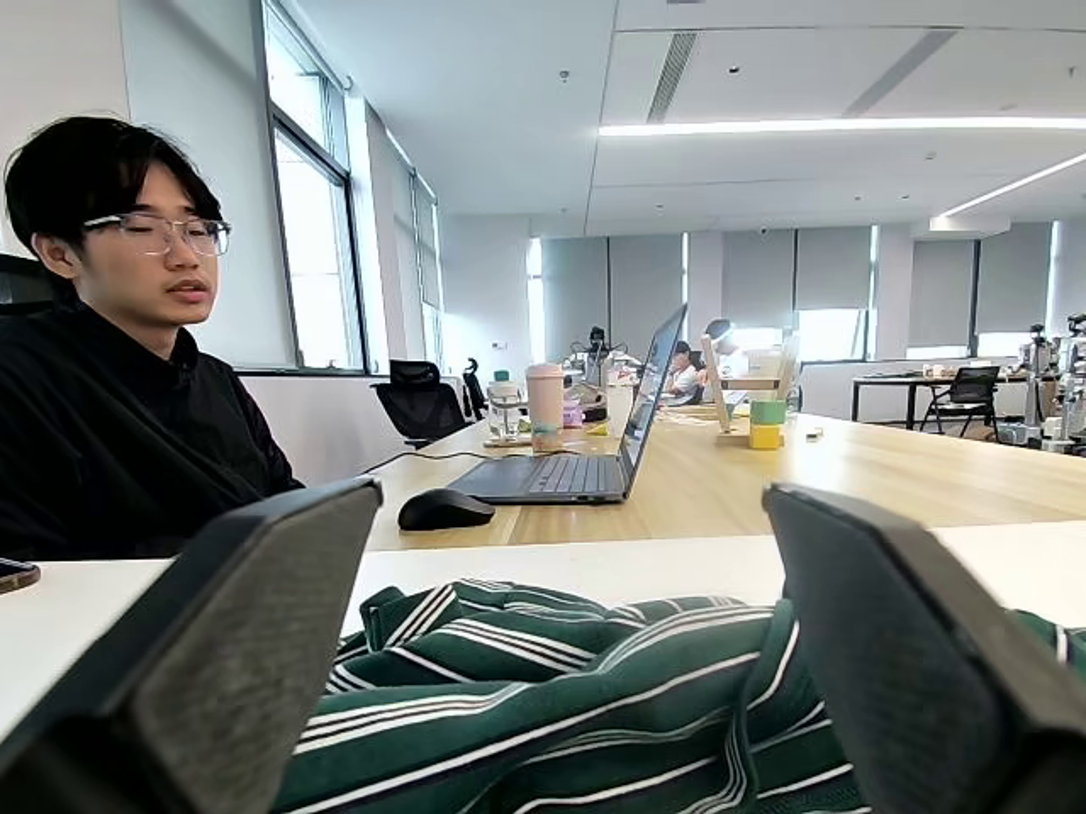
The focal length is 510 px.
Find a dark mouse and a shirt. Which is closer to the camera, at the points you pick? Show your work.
Dark mouse: at (435, 509), depth ≈ 48.8 cm
Shirt: at (129, 448), depth ≈ 60.8 cm
Comparison: 48.8 < 60.8
Answer: dark mouse
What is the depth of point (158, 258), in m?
0.649
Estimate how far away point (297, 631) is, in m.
0.070
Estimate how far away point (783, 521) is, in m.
0.086
